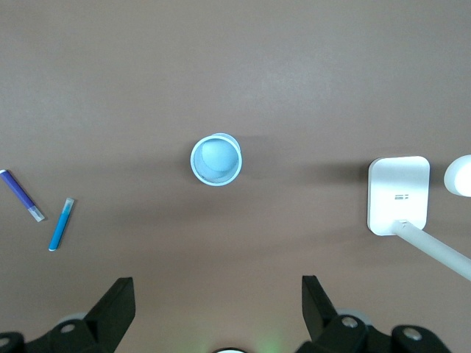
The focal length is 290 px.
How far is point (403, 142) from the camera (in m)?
0.577
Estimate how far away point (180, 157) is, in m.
0.595
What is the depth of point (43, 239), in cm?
64.6
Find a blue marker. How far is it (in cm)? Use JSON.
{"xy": [68, 207], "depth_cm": 62.0}
